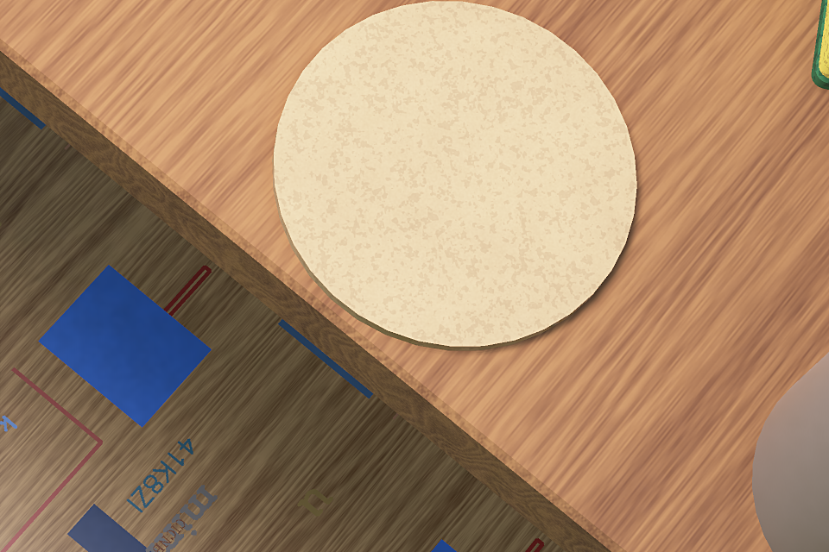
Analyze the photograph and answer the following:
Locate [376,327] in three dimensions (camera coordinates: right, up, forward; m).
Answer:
(-0.010, -0.013, 0.660)

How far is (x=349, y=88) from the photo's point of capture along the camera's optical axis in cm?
67.7

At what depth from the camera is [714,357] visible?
0.67m

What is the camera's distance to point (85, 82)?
671mm

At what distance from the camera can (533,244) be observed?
0.67 m

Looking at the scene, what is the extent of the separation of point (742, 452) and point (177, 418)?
2.469 feet

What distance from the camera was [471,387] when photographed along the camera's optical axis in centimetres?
66.1

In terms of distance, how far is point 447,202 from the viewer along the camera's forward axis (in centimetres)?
67.1

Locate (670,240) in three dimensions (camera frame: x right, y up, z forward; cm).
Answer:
(6.8, 0.9, 68.2)

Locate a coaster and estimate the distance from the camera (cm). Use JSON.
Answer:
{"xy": [453, 175], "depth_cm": 67.4}

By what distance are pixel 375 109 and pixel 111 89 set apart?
0.226 ft

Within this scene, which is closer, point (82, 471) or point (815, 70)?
point (815, 70)

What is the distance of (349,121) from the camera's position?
674mm

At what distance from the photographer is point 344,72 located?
2.225 ft

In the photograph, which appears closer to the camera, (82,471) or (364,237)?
(364,237)

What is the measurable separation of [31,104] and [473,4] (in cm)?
12.1

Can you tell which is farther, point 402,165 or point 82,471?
point 82,471

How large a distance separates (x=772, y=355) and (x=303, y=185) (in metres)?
0.13
